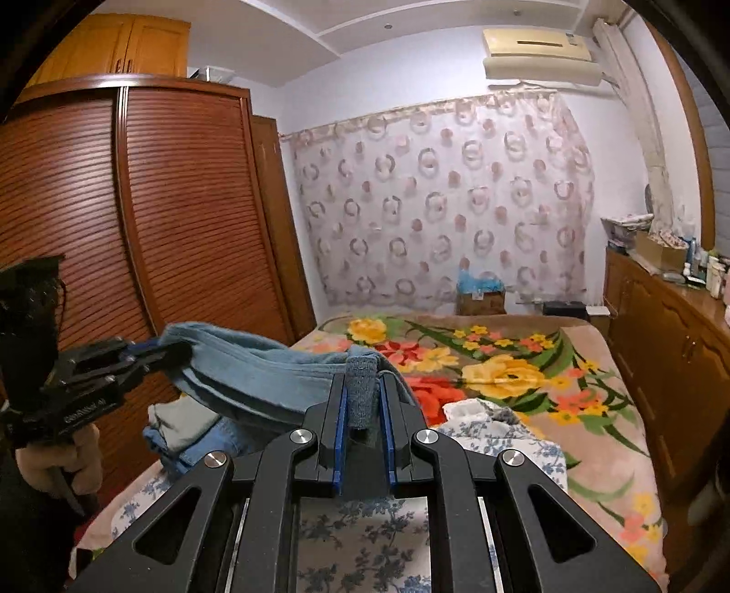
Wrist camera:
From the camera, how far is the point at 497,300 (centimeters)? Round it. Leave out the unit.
177

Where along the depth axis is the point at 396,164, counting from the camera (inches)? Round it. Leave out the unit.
74

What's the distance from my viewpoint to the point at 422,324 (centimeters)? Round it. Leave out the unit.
139

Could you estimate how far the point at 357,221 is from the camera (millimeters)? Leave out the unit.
2181

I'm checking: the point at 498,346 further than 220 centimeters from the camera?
no

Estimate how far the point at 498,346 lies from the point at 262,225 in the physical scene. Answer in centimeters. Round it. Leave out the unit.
121

